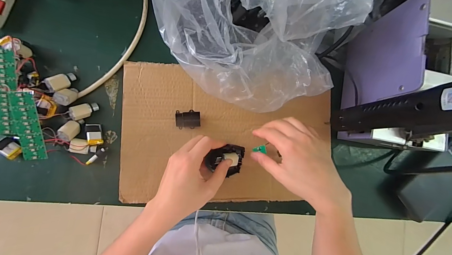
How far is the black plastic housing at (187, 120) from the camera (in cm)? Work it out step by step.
Opposite edges: (175, 119), (200, 119)
Physical span ~ 3.9 cm
Apparent span = 200 - 175 = 25 px
Focal length ~ 220 px
Depth = focal length * physical span / apparent span = 220 * 3.9 / 25 = 34.3 cm
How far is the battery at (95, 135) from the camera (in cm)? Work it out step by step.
Opposite edges: (94, 123), (94, 145)
Physical span ~ 3.1 cm
Apparent span = 145 - 123 = 22 px
Depth = focal length * physical span / apparent span = 220 * 3.1 / 22 = 31.0 cm
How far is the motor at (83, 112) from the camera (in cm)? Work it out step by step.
Opposite edges: (68, 115), (99, 107)
Physical span ~ 4.6 cm
Apparent span = sqrt((99 - 68)**2 + (115 - 107)**2) = 32 px
Depth = focal length * physical span / apparent span = 220 * 4.6 / 32 = 31.6 cm
